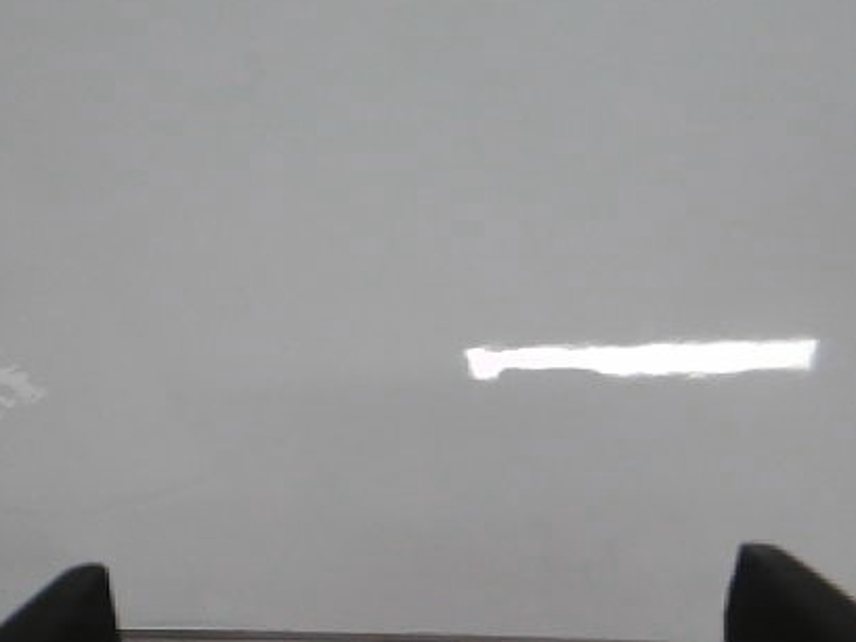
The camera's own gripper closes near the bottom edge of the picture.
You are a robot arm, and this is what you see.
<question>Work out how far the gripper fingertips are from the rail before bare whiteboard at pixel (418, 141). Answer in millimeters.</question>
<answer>Around 260 mm, I'd say.</answer>
